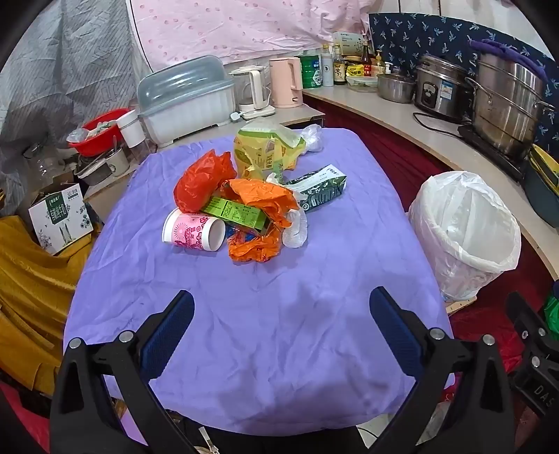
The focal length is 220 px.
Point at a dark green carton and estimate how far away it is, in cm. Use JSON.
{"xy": [320, 189], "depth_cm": 35.2}
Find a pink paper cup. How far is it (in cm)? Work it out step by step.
Pixel: (194, 230)
Opposite edges: (190, 248), (197, 214)
Size in pixels = √((197 − 190)² + (248 − 214)²) = 35 px
Real size ≈ 5.2 cm
Depth = focal length × real size ÷ size in pixels = 220 × 5.2 ÷ 35 = 32.7 cm
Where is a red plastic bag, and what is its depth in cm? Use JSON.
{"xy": [203, 182], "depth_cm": 28.2}
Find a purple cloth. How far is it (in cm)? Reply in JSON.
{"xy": [266, 332], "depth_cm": 24.1}
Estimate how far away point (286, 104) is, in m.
0.872
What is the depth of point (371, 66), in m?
0.881
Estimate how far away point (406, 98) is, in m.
0.709
